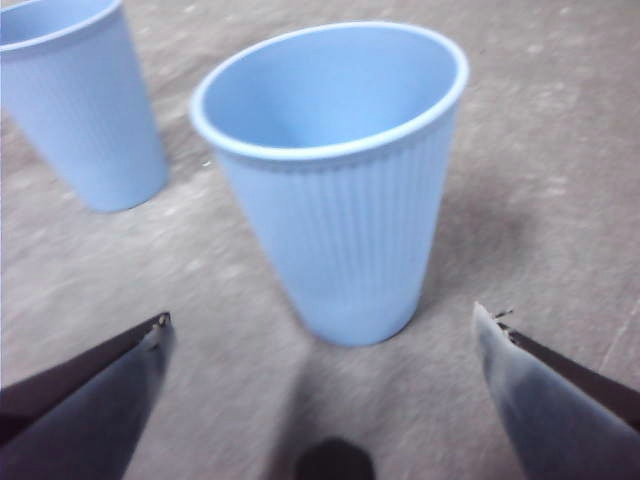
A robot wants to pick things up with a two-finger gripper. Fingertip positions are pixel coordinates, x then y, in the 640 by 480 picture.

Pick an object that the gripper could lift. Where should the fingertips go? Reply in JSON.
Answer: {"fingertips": [[207, 174], [466, 197]]}

